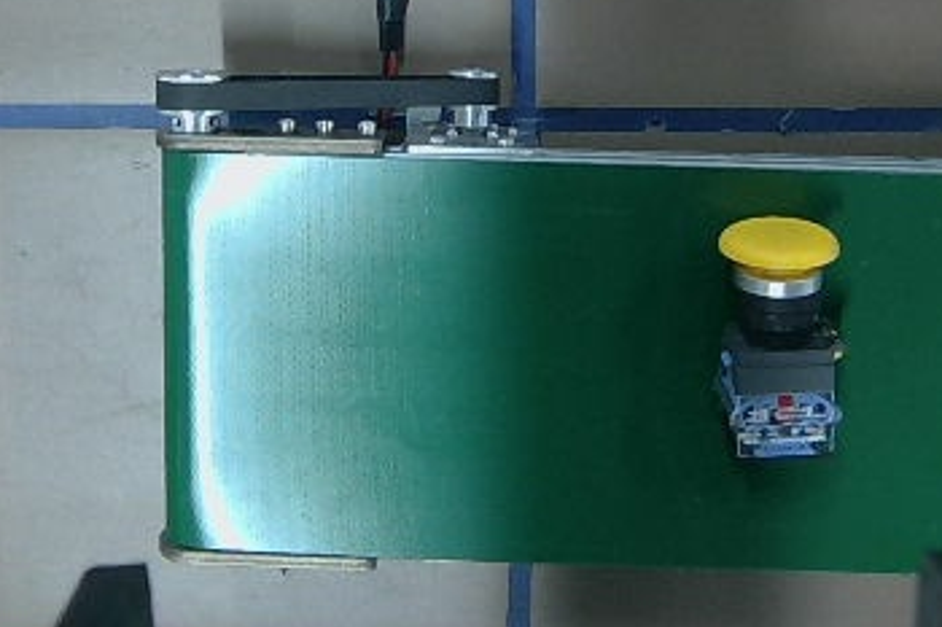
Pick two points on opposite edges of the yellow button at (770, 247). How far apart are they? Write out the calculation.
True size ≈ 3.9 cm
Edges: (719, 247), (838, 247)
Apparent size = 838 - 719 = 119 px
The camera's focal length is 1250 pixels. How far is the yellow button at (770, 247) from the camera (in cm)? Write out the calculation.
Distance from the camera = focal length × true size / apparent size = 1250 × 3.9 / 119 = 41.0 cm
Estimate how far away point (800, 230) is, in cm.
42.7
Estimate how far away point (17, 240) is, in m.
0.521
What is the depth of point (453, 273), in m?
0.443
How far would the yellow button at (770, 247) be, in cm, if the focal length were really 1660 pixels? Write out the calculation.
Distance from the camera = focal length × true size / apparent size = 1660 × 3.9 / 119 = 54.4 cm
